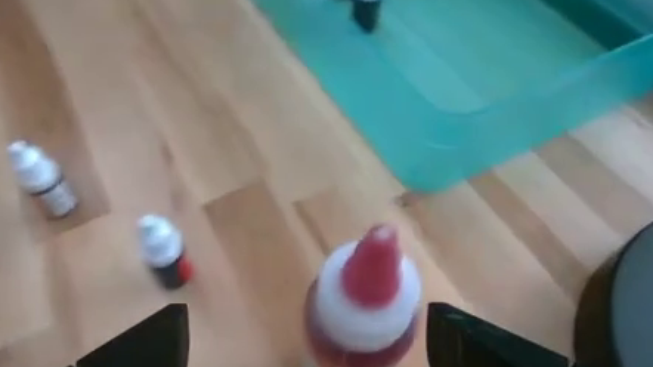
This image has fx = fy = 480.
How much left-right adjustment before the fingers are lined up with the red-capped food coloring bottle at (364, 298)? -> Right: 1.3 centimetres
What forward advance puts the fingertips level with the red-capped food coloring bottle at (364, 298)? -> Around 1.0 centimetres
